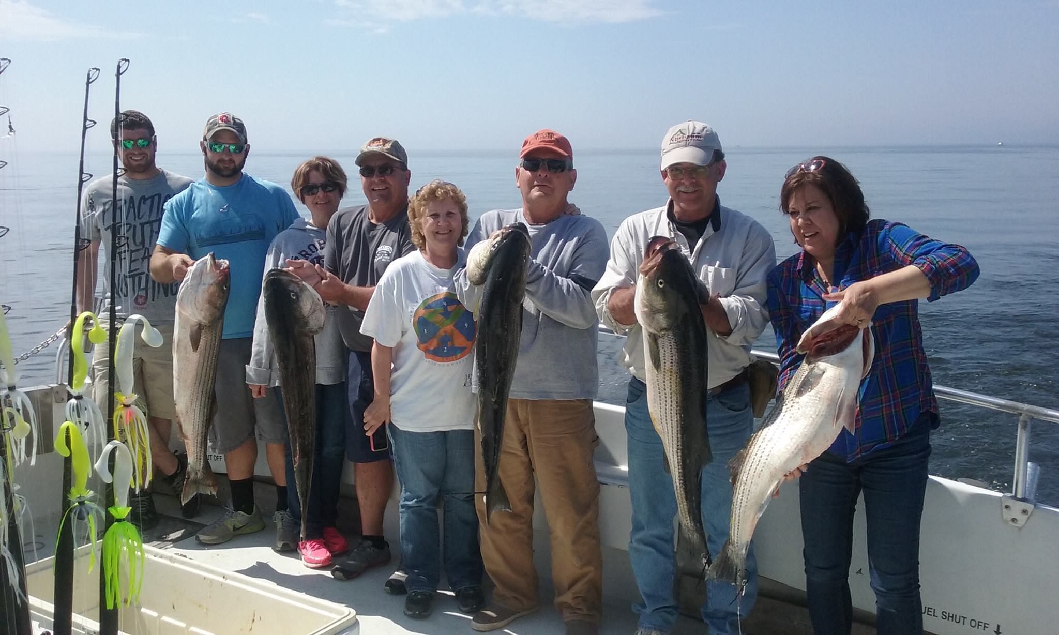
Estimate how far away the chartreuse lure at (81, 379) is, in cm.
231.8
